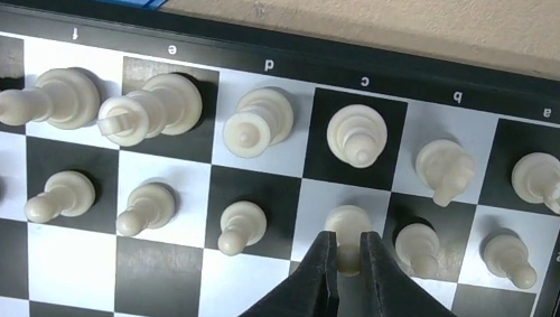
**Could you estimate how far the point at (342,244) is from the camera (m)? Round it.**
0.15

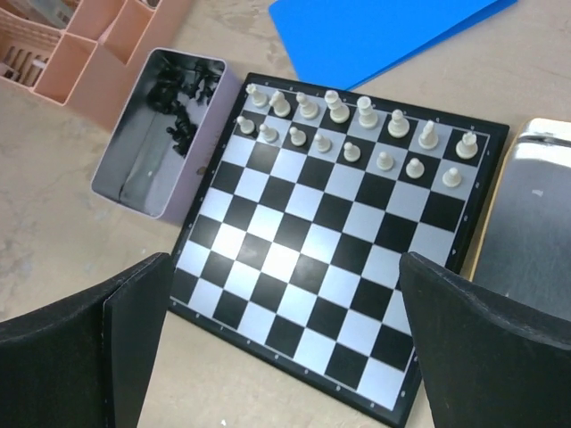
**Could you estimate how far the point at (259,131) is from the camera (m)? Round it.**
0.43

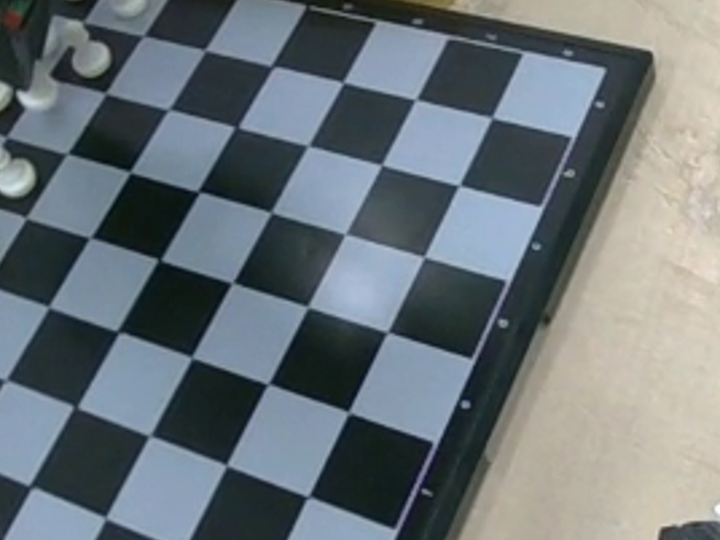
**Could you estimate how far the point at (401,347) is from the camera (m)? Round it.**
0.39

